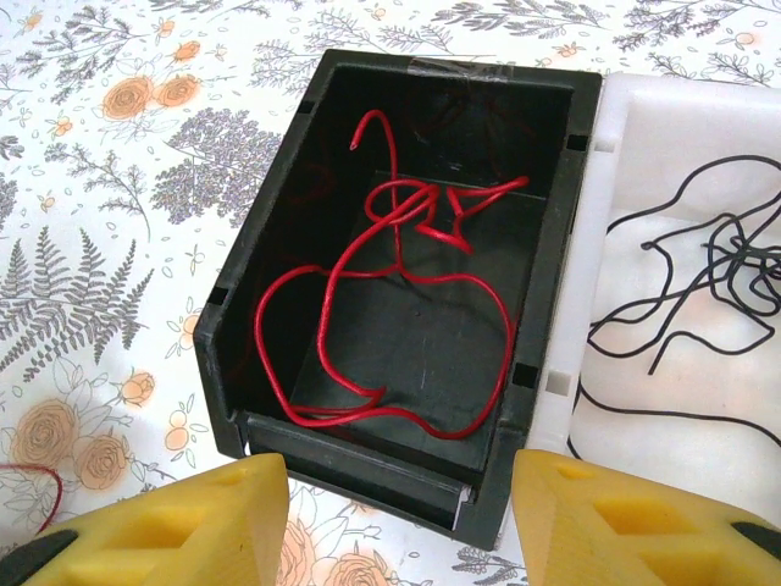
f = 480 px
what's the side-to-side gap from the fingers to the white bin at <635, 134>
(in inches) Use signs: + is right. +3.7
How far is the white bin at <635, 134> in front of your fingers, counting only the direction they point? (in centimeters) 12.4
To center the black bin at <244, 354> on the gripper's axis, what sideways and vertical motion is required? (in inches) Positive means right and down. [-2.4, +1.2]
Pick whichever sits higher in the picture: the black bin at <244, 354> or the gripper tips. The black bin at <244, 354>.
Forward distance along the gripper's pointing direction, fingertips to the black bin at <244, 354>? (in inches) 3.6
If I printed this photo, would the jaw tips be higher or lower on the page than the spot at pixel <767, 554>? Higher.
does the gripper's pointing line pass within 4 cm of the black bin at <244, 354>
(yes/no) No.
